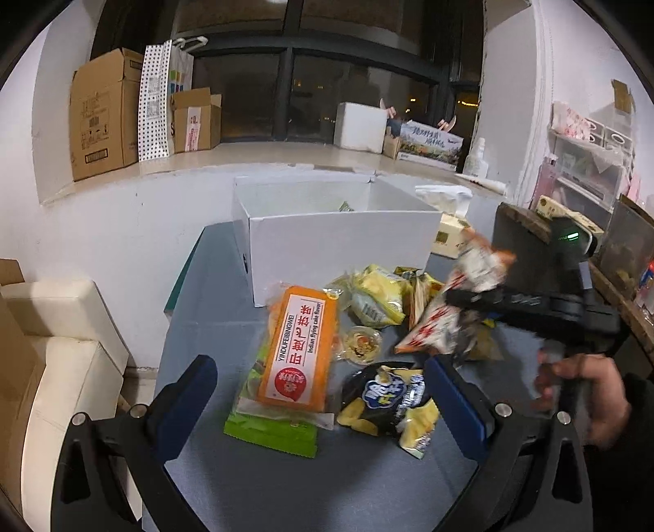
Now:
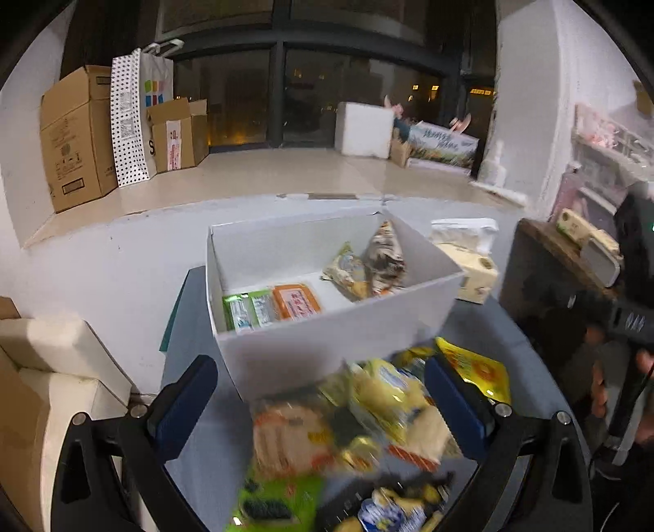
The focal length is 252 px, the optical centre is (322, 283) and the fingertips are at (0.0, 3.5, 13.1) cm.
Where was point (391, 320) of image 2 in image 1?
[382, 237]
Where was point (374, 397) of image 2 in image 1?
[372, 284]
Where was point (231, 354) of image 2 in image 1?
[259, 238]
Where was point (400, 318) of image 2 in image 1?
[389, 238]
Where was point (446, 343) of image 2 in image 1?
[429, 277]
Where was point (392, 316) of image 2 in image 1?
[383, 233]
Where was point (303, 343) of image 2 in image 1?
[314, 238]
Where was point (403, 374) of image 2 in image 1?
[395, 273]
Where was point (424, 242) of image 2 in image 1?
[408, 196]
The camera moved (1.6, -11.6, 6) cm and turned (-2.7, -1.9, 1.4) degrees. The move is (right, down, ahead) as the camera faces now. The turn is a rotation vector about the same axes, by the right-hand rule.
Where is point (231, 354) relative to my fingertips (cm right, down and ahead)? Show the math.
Match in image 1: (259, 238)
Lens distortion: small
With the camera's turn undone = (259, 238) rotated by (2.7, 1.9, -1.4) degrees = (266, 227)
Shift in y = 227 - 354 = -127 px
Pixels from centre = 227 - 283 = -56 px
Depth = (focal length × move down - pixels from centre × move ahead) / shift = (252 × (-11.6) - (-56) × 6) / (-127) = (-2923.2 - (-336)) / (-127) = -2587.2 / (-127) = 20.4 cm
Right of the camera ≈ -7.9 cm
Down from the camera ≈ 6.2 cm
From the fingertips = (right, down, depth) - fingertips = (-7.9, 6.2, 20.4) - (0.0, 3.5, 13.1) = (-7.9, 2.7, 7.3) cm
Between the fingers? no
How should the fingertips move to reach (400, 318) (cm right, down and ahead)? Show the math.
Match in image 1: (389, 238)
Lens distortion: small
With the camera's turn undone = (389, 238) rotated by (2.7, 1.9, -1.4) degrees = (397, 223)
Shift in y = 223 - 318 = -95 px
Pixels from centre = 223 - 283 = -60 px
Depth = (focal length × move down - pixels from centre × move ahead) / shift = (252 × (-11.6) - (-60) × 6) / (-95) = (-2923.2 - (-360)) / (-95) = -2563.2 / (-95) = 27.0 cm
Right of the camera ≈ 8.6 cm
Down from the camera ≈ 3.9 cm
From the fingertips = (right, down, depth) - fingertips = (8.6, 3.9, 27.0) - (0.0, 3.5, 13.1) = (8.6, 0.4, 13.9) cm
Between the fingers? no
